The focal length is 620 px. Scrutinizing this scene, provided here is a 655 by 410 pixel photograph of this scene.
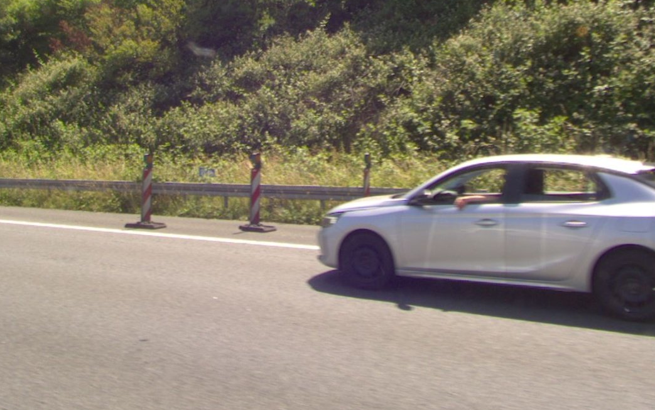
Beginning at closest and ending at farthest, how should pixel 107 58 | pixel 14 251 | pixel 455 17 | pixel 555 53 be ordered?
1. pixel 14 251
2. pixel 555 53
3. pixel 455 17
4. pixel 107 58

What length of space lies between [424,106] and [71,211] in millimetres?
9838

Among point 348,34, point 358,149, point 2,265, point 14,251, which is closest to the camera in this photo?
point 2,265

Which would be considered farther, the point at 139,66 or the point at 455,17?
the point at 139,66

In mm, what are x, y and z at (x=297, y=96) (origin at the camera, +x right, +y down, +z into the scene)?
(-1018, -3529, 20680)

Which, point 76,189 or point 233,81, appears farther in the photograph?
point 233,81

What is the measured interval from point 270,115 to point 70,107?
9.92m

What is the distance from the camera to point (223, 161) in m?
16.2

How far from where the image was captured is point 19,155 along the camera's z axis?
22926mm

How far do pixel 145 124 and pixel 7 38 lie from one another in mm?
15204

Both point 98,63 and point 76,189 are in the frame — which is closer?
point 76,189

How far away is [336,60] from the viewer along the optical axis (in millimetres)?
21663

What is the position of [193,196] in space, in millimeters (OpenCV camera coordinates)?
(-3522, -198, 15941)

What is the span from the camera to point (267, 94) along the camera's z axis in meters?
21.6

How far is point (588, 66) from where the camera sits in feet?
52.0

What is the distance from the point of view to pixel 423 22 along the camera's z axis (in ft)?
75.1

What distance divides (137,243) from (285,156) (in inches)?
328

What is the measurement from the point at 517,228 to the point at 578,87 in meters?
10.7

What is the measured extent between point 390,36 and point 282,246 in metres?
12.1

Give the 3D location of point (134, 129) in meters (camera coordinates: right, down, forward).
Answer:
(-6.91, -2.55, 21.28)

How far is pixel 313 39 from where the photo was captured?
74.7ft

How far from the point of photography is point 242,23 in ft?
81.6

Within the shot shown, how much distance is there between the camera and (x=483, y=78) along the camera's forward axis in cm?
1612
